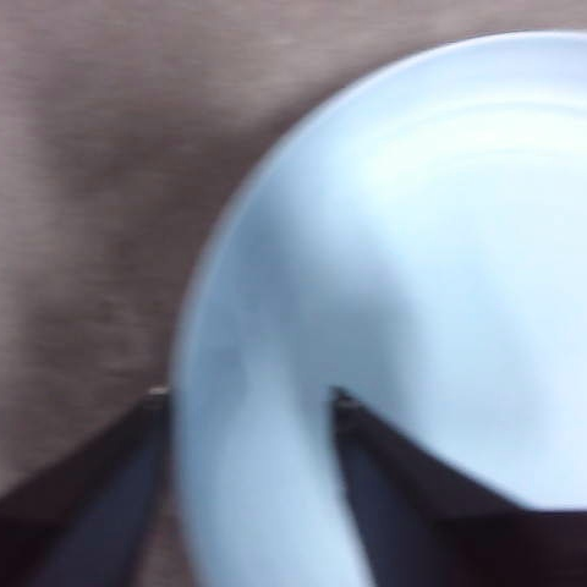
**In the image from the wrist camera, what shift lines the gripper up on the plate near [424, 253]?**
0.055 metres to the right, 0.021 metres up

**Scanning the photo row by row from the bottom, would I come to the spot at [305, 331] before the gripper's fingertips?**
no

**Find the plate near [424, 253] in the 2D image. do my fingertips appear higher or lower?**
lower

